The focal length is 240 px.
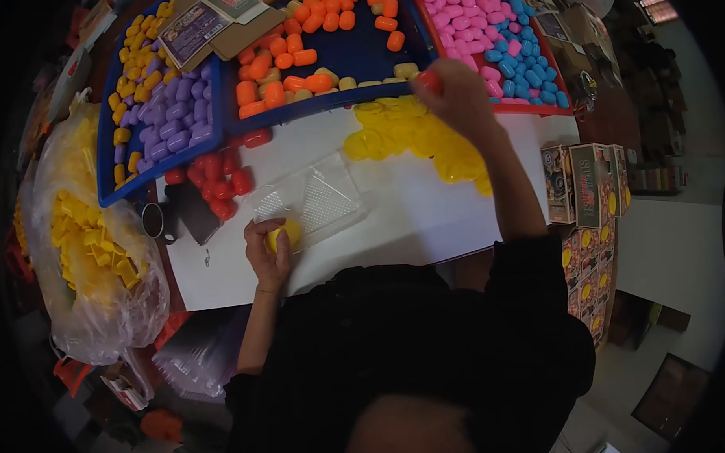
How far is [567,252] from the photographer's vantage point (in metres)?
0.444

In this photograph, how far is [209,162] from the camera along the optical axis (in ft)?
1.109

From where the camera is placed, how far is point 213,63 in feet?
0.949

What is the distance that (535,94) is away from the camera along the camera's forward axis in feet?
1.322

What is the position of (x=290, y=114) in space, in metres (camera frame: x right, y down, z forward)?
(-0.124, -0.189, 0.368)

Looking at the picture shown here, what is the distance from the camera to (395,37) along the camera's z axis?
1.193ft

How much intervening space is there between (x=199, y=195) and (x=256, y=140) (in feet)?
0.484

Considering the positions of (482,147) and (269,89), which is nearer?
(482,147)

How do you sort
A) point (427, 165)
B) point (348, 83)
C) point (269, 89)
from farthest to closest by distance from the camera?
1. point (427, 165)
2. point (348, 83)
3. point (269, 89)

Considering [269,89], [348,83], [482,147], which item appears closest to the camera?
[482,147]

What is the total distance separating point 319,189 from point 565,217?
1.762ft

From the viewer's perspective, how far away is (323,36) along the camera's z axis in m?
0.371

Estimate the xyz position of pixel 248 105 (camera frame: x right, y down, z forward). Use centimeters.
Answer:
(-18.5, -19.3, 32.4)

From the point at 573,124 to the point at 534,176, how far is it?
0.824 feet

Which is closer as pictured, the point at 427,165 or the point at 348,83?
the point at 348,83

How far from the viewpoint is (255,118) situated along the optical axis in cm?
34.1

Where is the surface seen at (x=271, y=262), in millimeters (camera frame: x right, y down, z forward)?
(-135, 53, 338)

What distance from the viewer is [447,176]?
427 mm

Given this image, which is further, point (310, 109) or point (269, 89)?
point (310, 109)

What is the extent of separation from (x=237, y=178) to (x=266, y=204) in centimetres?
7.0

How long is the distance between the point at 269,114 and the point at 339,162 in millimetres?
149

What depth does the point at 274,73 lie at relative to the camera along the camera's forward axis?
34.9cm

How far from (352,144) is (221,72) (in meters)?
0.268
